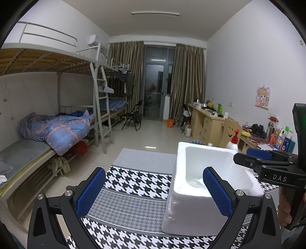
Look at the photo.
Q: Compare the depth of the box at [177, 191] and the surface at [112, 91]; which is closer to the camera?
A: the box at [177, 191]
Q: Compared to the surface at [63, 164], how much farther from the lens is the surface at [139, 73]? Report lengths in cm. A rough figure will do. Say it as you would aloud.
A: two hundred nineteen centimetres
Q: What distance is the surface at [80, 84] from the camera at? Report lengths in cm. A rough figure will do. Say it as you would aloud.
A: two hundred twenty-six centimetres
